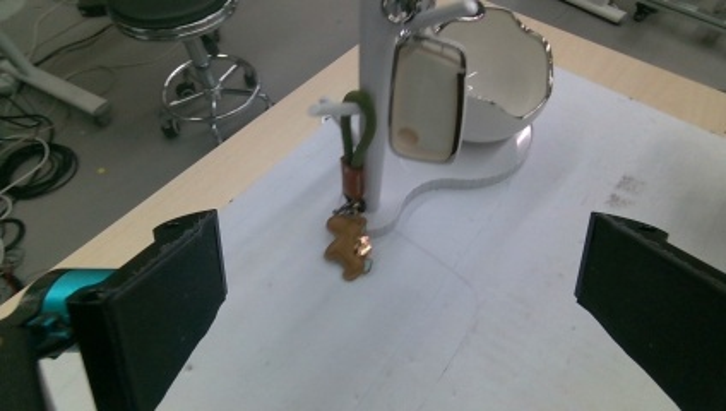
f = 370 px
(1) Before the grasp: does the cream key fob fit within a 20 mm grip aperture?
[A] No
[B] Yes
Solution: A
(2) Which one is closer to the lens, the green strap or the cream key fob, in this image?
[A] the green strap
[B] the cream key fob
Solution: B
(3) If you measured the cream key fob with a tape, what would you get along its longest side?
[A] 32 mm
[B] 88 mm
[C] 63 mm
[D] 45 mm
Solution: C
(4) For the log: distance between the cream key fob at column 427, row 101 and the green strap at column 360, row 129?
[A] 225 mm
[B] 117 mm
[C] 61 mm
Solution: C
